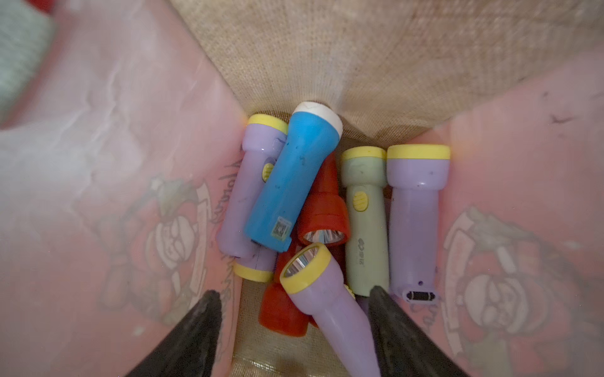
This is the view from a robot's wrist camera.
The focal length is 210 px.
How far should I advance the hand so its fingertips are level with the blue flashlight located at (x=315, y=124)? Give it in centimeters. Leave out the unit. 10.4
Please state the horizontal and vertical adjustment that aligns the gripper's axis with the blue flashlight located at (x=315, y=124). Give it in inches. right: 0.6 and up: 2.0
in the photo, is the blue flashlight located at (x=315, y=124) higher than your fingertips yes
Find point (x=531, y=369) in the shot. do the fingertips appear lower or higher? higher
